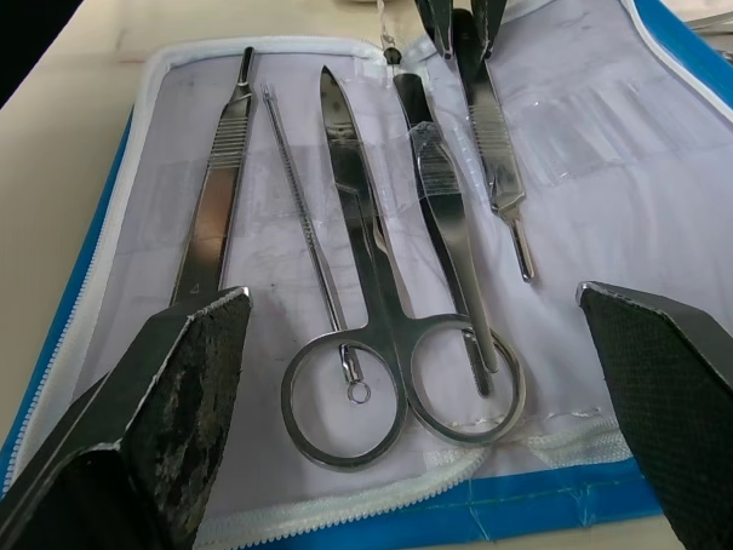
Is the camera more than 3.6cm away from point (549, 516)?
yes
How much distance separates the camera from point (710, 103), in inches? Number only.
5.1
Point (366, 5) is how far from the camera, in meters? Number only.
0.222
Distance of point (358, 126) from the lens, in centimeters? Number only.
14.6
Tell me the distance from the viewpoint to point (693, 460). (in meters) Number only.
0.065
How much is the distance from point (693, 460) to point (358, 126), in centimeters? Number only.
11.7
